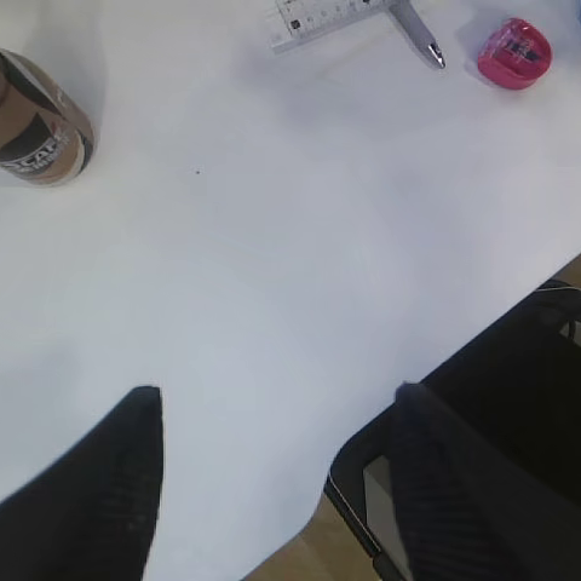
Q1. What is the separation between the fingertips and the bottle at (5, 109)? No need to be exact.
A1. 24 cm, roughly.

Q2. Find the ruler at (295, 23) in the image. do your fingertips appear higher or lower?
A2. The fingertips are lower in the image.

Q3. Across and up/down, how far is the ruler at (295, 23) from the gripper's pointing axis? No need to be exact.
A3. Shift 2 cm right and 8 cm up.

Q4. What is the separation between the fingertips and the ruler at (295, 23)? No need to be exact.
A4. 34 cm, roughly.

